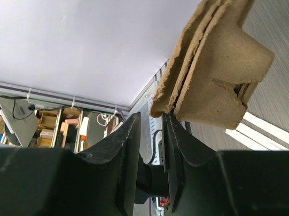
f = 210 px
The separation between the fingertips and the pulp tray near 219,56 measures 6.5 cm.
